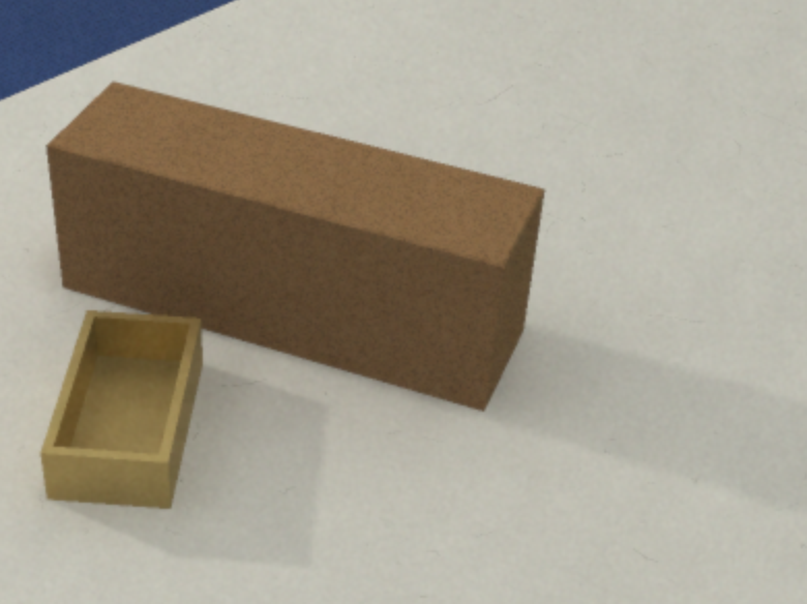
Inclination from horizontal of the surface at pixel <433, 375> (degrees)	90 deg
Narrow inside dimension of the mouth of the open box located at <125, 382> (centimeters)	4 centimeters
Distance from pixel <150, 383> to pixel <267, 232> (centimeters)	7 centimeters
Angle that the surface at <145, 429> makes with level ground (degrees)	0 deg
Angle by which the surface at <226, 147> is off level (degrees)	0 deg
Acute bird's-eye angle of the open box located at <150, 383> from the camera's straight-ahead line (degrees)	0 deg
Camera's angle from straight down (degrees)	51 deg
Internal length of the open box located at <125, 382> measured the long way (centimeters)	7 centimeters
